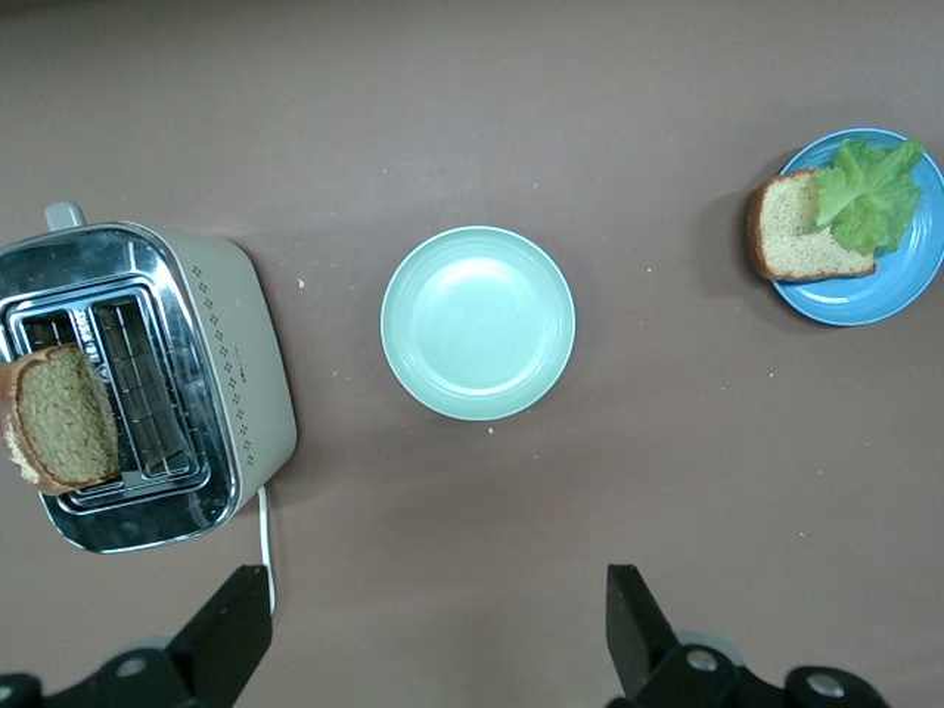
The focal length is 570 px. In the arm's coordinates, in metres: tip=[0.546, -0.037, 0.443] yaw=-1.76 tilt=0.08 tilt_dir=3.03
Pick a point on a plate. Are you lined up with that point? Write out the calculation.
Plate: pixel (477, 316)
Going straight down, the gripper lands at: (464, 350)
Gap right in the picture ≈ 0.014 m
Gap up in the picture ≈ 0.036 m
Picture right, in the arm's axes = (cos(yaw), sin(yaw)) = (cos(-1.76), sin(-1.76)) = (-0.188, -0.982)
Picture up, in the arm's axes = (-sin(yaw), cos(yaw)) = (0.982, -0.188)
Move = gap right × picture right + gap up × picture up = 0.014 × (-0.188, -0.982) + 0.036 × (0.982, -0.188) = (0.033, -0.021) m
Target = tip + move = (0.546, -0.037) + (0.033, -0.021) = (0.579, -0.058) m
Distance to move = √(0.033² + (-0.021)²) = 0.039 m
Lined up (within 0.02 m)? 0.039 ≥ 0.02, so no
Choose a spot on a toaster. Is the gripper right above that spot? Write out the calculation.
Toaster: pixel (162, 309)
Going straight down, the gripper lands at: (464, 350)
Gap right in the picture ≈ -0.218 m
Gap up in the picture ≈ 0.062 m
Picture right, in the arm's axes = (cos(yaw), sin(yaw)) = (cos(-1.76), sin(-1.76)) = (-0.188, -0.982)
Picture up, in the arm's axes = (-sin(yaw), cos(yaw)) = (0.982, -0.188)
Move = gap right × picture right + gap up × picture up = -0.218 × (-0.188, -0.982) + 0.062 × (0.982, -0.188) = (0.102, 0.202) m
Target = tip + move = (0.546, -0.037) + (0.102, 0.202) = (0.648, 0.165) m
Distance to move = √(0.102² + 0.202²) = 0.226 m
Lined up (within 0.02 m)? 0.226 ≥ 0.02, so no
